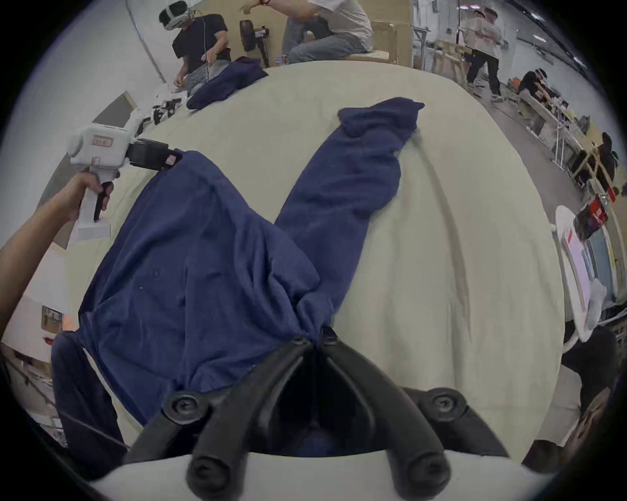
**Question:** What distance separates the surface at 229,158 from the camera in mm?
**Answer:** 238 mm

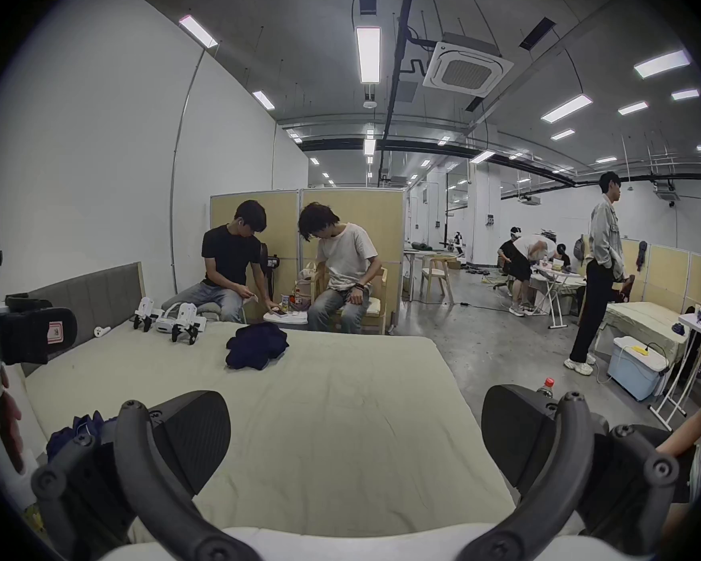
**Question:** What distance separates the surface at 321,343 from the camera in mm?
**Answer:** 1069 mm

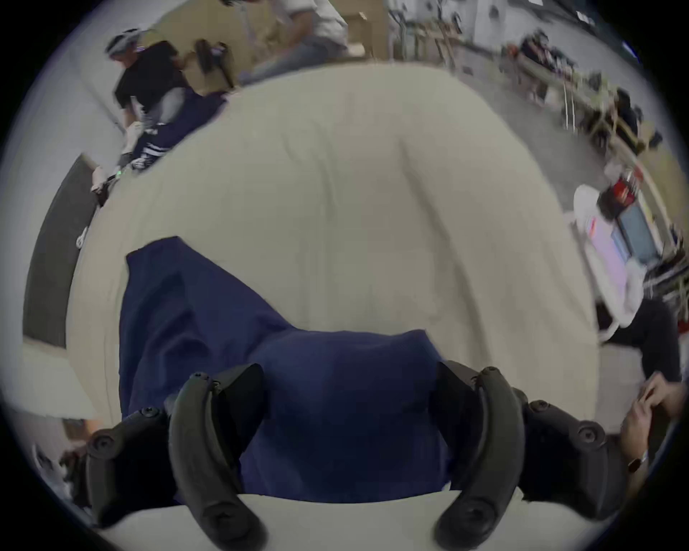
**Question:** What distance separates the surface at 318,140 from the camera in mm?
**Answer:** 251 mm

